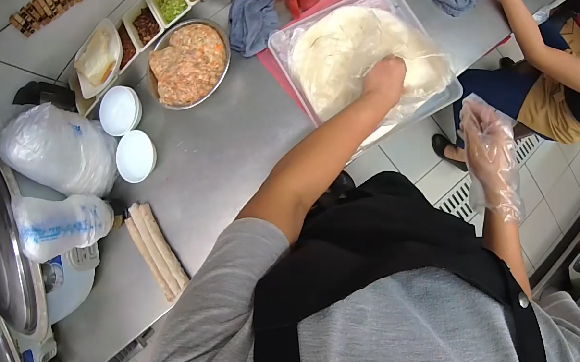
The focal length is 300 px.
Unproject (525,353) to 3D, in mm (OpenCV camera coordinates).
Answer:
(157, 132, 134)

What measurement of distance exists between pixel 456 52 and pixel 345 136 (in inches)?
15.65

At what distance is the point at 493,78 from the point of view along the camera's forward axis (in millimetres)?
1270

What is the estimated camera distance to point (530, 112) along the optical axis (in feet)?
2.44

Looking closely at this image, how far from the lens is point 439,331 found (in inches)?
6.76

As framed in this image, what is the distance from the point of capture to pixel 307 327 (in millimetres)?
177

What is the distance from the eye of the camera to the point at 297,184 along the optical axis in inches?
13.18

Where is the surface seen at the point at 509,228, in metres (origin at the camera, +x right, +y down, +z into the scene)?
(0.290, 0.070, 0.315)

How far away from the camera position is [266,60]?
583mm

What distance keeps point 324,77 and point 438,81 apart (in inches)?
8.91

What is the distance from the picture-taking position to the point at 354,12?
0.52 meters

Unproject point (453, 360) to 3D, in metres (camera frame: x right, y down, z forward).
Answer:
(0.095, 0.118, 0.141)

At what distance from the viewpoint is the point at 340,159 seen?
393 millimetres

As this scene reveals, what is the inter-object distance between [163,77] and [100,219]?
309mm

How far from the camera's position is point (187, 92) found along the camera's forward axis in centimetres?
54.7
